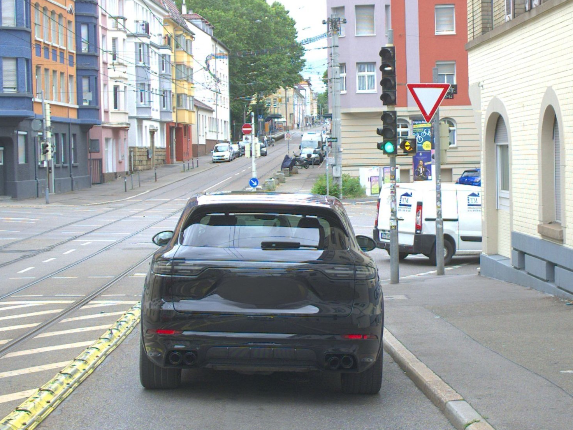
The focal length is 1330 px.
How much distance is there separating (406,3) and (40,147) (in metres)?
23.1

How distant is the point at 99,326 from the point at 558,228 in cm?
735

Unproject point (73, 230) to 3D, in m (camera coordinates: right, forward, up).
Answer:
(-6.93, 43.36, -0.50)

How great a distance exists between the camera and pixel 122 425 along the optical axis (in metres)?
9.46

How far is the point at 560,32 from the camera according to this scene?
19.5 m

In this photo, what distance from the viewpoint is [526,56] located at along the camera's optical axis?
22.0 metres

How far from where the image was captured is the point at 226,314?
9.97 meters

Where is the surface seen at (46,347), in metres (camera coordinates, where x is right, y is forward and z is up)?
(-2.58, 14.30, -1.41)

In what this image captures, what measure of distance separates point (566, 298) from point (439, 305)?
1.84 metres

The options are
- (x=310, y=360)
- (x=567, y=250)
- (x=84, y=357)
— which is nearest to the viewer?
(x=310, y=360)

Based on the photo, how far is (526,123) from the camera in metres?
22.3

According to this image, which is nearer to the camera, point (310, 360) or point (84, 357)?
point (310, 360)

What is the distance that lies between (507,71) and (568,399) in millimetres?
14334

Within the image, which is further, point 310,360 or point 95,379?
point 95,379

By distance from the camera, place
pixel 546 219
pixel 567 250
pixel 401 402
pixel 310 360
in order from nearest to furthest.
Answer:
pixel 310 360 → pixel 401 402 → pixel 567 250 → pixel 546 219

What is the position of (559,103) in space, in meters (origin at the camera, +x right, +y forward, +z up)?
(4.00, 19.56, 1.62)

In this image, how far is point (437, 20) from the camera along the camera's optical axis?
78.2 metres

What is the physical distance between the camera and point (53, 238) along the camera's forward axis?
3926 cm

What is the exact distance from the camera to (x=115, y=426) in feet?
30.5

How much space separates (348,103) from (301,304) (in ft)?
180

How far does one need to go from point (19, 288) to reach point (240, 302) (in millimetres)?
13730

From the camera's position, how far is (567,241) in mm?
18931
